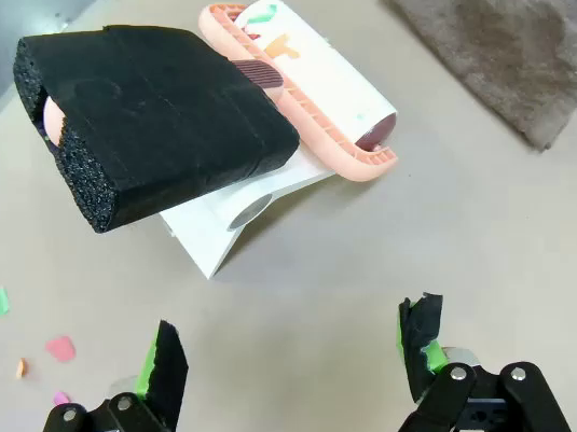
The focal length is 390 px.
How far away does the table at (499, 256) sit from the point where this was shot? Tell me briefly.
The table at (499, 256) is at a depth of 0.224 m.

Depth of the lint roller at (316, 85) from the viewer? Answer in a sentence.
From where the picture was taken, the lint roller at (316, 85) is about 0.182 m away.

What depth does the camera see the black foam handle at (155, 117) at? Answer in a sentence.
The distance between the lens and the black foam handle at (155, 117) is 0.113 m.

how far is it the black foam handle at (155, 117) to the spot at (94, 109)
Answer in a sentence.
The actual distance between the black foam handle at (155, 117) and the spot at (94, 109) is close to 0.020 m.

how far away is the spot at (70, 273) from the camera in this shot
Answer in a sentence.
The image puts the spot at (70, 273) at a depth of 0.254 m.

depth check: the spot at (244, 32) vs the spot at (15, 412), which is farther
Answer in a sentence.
Out of the spot at (244, 32) and the spot at (15, 412), the one further from the camera is the spot at (15, 412).

